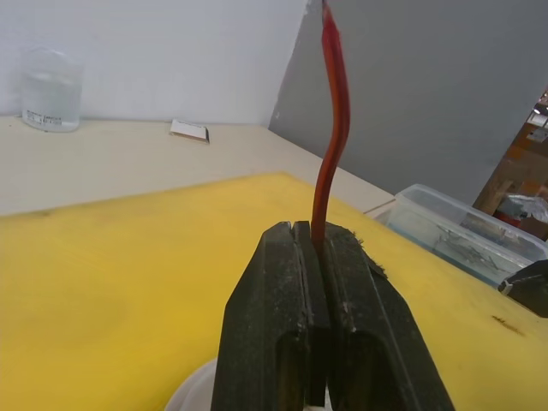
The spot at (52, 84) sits 17 inches from the camera.
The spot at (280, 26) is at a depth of 30 inches.
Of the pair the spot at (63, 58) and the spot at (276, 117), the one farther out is the spot at (276, 117).
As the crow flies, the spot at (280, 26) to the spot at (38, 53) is 20 inches.
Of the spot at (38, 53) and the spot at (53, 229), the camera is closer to the spot at (53, 229).
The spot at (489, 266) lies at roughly 17 inches from the camera.
